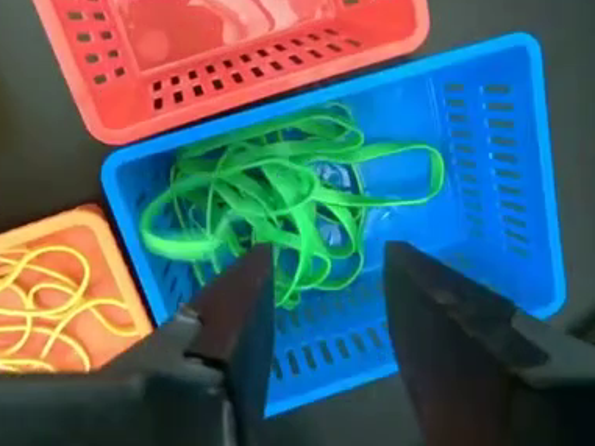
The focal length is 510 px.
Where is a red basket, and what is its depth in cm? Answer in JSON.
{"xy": [202, 19], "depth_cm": 20.3}
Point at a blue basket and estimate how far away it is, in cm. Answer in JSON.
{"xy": [458, 100], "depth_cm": 21.7}
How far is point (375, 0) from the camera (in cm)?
18.2
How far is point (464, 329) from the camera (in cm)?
6.8
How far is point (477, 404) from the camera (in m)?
0.066
